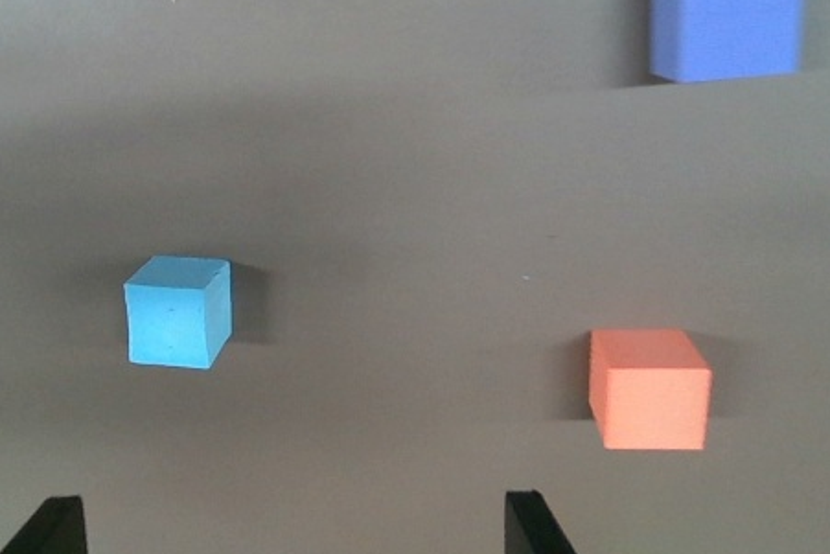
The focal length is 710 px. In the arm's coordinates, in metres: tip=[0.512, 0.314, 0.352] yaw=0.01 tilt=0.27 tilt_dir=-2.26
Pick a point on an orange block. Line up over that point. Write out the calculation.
Orange block: pixel (646, 372)
Where the gripper would land: (411, 172)
Offset right in the image ≈ 0.157 m
Offset up in the image ≈ -0.117 m
Image right, in the arm's axes = (cos(yaw), sin(yaw)) = (cos(0.01), sin(0.01)) = (1.000, 0.010)
Image up, in the arm's axes = (-sin(yaw), cos(yaw)) = (-0.010, 1.000)
Move = offset right × image right + offset up × image up = 0.157 × (1.000, 0.010) + (-0.117) × (-0.010, 1.000) = (0.158, -0.115) m
Goal = tip + move = (0.512, 0.314) + (0.158, -0.115) = (0.670, 0.199) m
Length of the move = √(0.158² + (-0.115)²) = 0.195 m
Already lined up (within 0.02 m)? 0.195 ≥ 0.02, so no
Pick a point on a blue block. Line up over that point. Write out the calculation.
Blue block: pixel (726, 23)
Where the gripper would land: (411, 172)
Offset right in the image ≈ 0.171 m
Offset up in the image ≈ 0.099 m
Image right, in the arm's axes = (cos(yaw), sin(yaw)) = (cos(0.01), sin(0.01)) = (1.000, 0.010)
Image up, in the arm's axes = (-sin(yaw), cos(yaw)) = (-0.010, 1.000)
Move = offset right × image right + offset up × image up = 0.171 × (1.000, 0.010) + 0.099 × (-0.010, 1.000) = (0.170, 0.101) m
Goal = tip + move = (0.512, 0.314) + (0.170, 0.101) = (0.682, 0.415) m
Length of the move = √(0.170² + 0.101²) = 0.198 m
Already lined up (within 0.02 m)? 0.198 ≥ 0.02, so no
